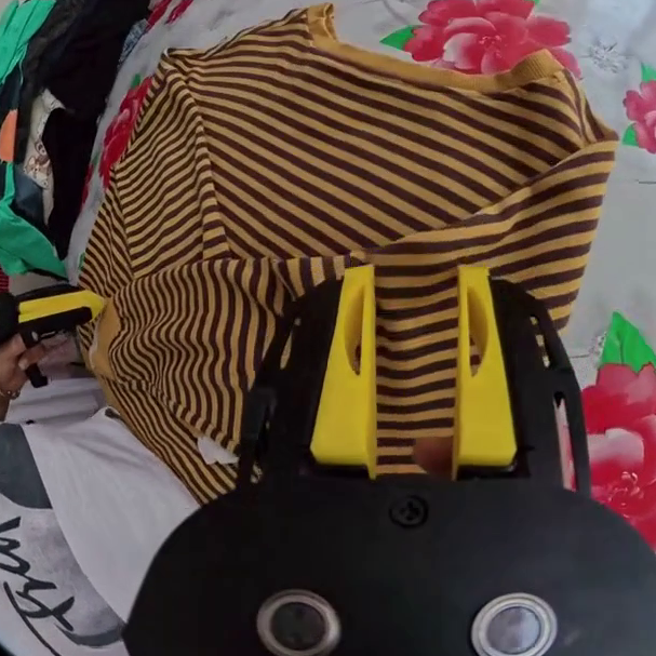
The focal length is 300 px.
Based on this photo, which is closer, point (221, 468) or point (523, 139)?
point (523, 139)

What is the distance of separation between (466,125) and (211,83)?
28.5 cm

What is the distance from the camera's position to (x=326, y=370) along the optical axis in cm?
8.3

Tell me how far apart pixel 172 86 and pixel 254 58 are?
10.2 cm

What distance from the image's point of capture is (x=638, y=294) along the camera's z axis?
120mm

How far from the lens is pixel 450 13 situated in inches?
5.71

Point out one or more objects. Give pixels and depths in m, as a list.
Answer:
- hoodie [364,148]: 0.188 m

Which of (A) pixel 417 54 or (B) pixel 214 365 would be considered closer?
(A) pixel 417 54

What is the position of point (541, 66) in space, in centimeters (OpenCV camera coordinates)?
(12.3, -15.8, 10.6)

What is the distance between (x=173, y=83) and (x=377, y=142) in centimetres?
26.3

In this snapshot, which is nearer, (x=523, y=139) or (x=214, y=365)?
(x=523, y=139)

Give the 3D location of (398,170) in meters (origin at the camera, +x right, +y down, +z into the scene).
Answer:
(0.044, -0.105, 0.180)

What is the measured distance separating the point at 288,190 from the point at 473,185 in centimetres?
13.7

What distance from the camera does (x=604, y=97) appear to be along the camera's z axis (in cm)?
10.5

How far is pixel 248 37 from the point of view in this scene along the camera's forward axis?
0.762ft

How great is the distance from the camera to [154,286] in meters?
0.291

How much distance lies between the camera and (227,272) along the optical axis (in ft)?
0.767

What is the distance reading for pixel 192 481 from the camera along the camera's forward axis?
11.99 inches
